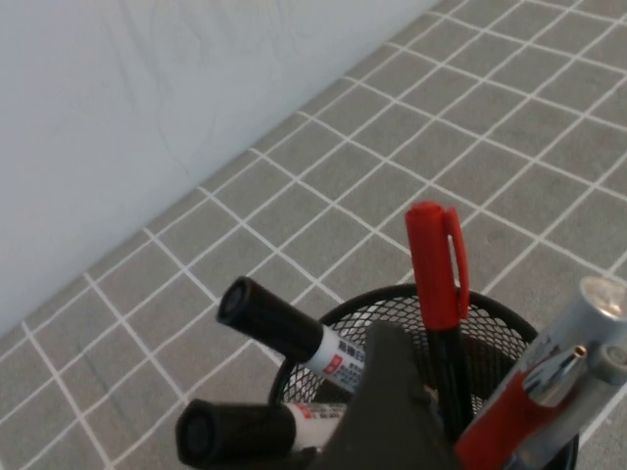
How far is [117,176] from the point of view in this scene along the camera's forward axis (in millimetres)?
389

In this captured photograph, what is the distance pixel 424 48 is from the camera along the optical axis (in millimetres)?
458

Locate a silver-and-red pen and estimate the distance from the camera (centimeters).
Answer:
[549,393], 14.5 centimeters

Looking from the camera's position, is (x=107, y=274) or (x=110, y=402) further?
(x=107, y=274)

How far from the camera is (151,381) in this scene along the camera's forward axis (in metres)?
0.328

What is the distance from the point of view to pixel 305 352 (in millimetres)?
180

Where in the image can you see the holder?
[500, 317]

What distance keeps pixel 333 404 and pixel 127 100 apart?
257 mm

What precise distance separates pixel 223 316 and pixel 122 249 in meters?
0.257

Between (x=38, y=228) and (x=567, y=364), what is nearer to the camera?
(x=567, y=364)

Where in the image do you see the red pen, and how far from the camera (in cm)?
[436,265], 17.7 cm

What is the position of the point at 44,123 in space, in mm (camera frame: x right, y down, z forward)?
(-151, -68, 344)

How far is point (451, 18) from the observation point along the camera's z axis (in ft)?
1.558

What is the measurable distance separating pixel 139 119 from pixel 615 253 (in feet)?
0.940

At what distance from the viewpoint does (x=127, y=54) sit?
1.172 ft

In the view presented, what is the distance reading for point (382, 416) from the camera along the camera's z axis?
85 mm

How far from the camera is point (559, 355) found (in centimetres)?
14.3

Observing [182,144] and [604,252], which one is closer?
[604,252]

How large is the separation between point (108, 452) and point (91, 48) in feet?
0.732

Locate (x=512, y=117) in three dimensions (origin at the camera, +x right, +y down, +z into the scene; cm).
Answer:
(13.2, -8.1, 38.3)
